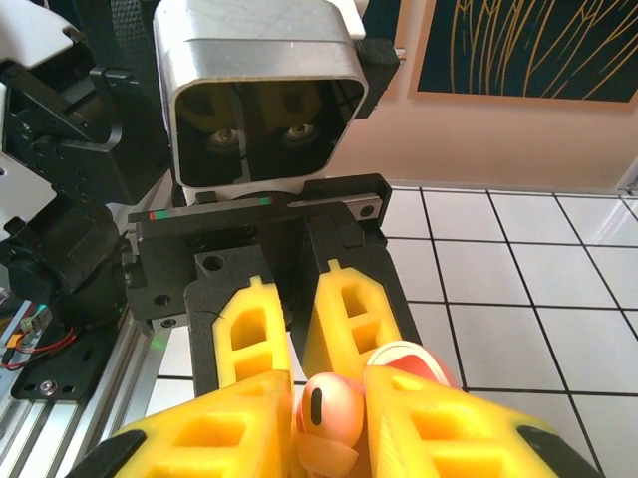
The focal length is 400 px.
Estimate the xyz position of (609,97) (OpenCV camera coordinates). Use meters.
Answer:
(0.417, -0.209, 0.558)

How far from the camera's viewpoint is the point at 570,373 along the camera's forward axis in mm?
391

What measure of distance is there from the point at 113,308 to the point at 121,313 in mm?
15

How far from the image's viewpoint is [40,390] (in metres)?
0.355

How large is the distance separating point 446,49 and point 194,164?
1.733ft

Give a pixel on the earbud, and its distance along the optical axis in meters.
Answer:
[329,406], 0.084 meters

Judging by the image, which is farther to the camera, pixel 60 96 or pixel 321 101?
pixel 60 96

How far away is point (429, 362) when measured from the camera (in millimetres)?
92

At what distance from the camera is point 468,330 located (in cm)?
42.3

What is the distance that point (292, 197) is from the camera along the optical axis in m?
0.143

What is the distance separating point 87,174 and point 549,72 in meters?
0.586

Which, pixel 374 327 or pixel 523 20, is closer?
pixel 374 327

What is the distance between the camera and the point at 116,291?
0.398 m

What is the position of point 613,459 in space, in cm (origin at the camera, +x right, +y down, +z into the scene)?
(25.6, 18.8, 33.9)

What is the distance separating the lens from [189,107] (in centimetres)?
7.5

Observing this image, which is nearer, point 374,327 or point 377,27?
point 374,327

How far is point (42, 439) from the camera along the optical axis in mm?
337

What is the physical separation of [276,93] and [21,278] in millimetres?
337
